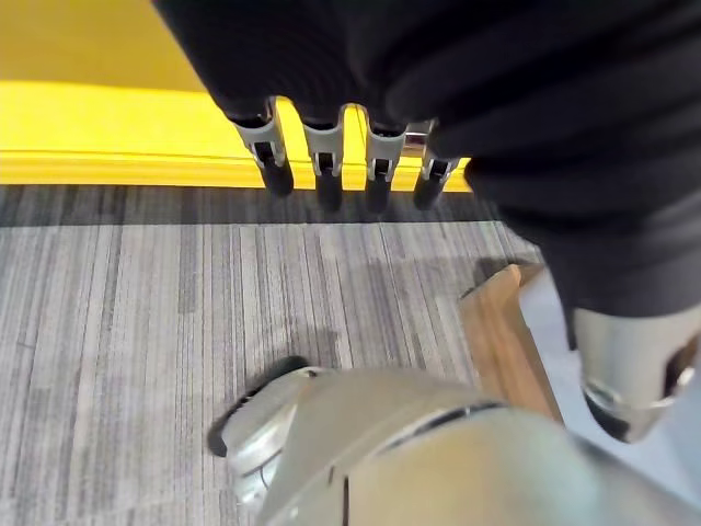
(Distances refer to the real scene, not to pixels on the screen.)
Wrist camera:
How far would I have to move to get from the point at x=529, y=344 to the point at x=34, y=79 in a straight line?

0.828 metres.

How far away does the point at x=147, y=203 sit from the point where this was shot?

0.642 metres.

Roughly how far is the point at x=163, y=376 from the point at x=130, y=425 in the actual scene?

0.077 metres.

